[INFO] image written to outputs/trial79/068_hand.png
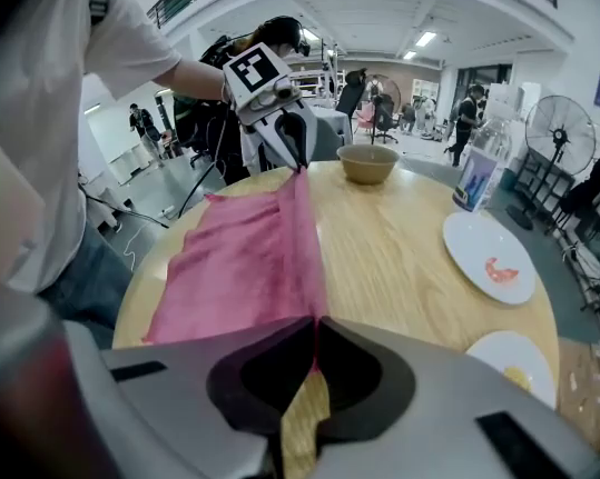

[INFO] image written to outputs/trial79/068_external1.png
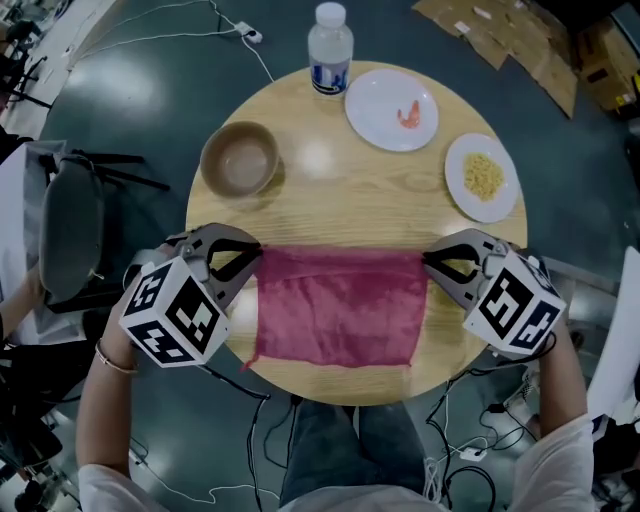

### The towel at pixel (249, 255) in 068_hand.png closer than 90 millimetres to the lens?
No.

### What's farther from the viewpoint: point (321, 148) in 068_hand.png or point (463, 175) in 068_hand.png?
point (321, 148) in 068_hand.png

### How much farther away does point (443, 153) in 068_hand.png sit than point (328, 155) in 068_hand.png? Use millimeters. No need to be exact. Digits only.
1843

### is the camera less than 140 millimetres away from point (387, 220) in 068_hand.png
No.

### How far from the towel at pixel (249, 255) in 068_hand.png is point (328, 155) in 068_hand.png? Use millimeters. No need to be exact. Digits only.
803

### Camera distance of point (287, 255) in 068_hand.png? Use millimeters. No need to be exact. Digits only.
192

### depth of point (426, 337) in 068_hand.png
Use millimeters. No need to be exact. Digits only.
109

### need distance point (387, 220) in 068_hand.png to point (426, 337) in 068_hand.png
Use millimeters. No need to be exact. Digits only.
154

